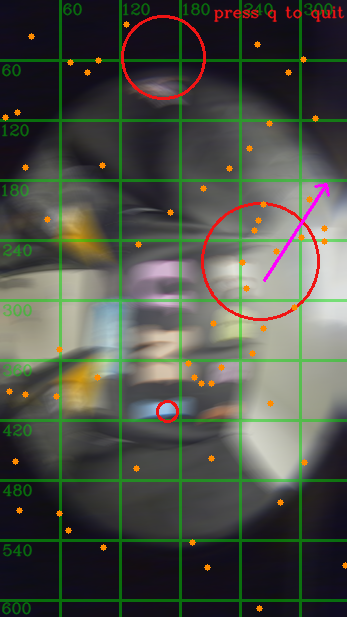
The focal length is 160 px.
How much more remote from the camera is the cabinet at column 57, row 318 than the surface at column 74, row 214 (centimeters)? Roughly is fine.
20 centimetres.
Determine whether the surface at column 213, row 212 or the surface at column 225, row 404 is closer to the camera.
The surface at column 213, row 212.
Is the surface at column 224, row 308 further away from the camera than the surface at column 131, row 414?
Yes.
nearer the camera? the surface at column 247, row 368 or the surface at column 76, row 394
The surface at column 76, row 394.
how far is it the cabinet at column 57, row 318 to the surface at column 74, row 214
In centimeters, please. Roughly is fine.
30 centimetres.
